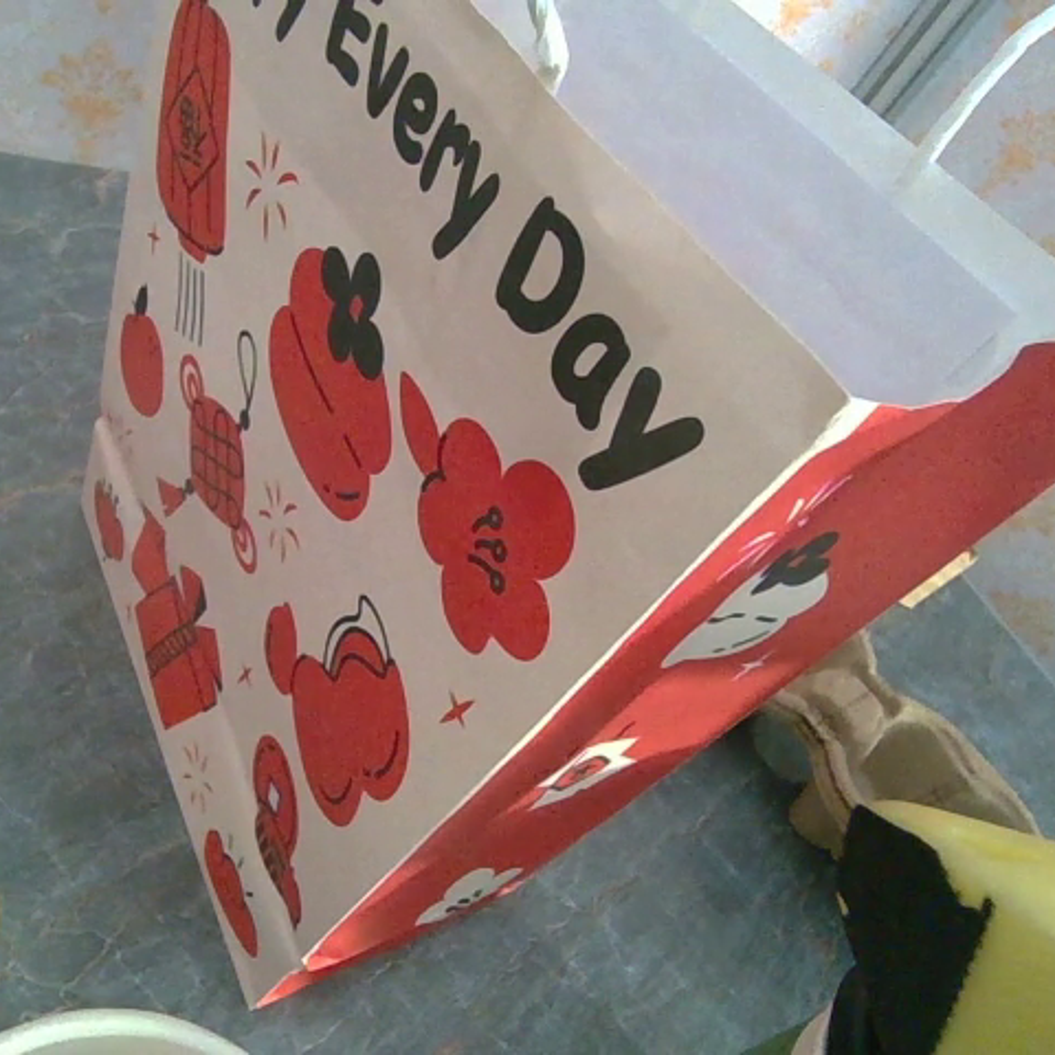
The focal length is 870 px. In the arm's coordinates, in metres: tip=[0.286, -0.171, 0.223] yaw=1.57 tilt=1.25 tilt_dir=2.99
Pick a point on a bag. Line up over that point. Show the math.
Bag: at (511, 449)
Spot straight below the gripper: (209, 1040)
Offset right in the image ≈ 0.013 m
Offset up in the image ≈ 0.062 m
Image right, in the arm's axes = (cos(yaw), sin(yaw)) = (cos(1.57), sin(1.57)) = (0.001, 1.000)
Image up, in the arm's axes = (-sin(yaw), cos(yaw)) = (-1.000, 0.001)
Move = offset right × image right + offset up × image up = 0.013 × (0.001, 1.000) + 0.062 × (-1.000, 0.001) = (-0.062, 0.013) m
Target = tip + move = (0.286, -0.171) + (-0.062, 0.013) = (0.224, -0.158) m
Length of the move = √((-0.062)² + 0.013²) = 0.063 m
Lined up before moving (within 0.02 m)? 0.063 ≥ 0.02, so no
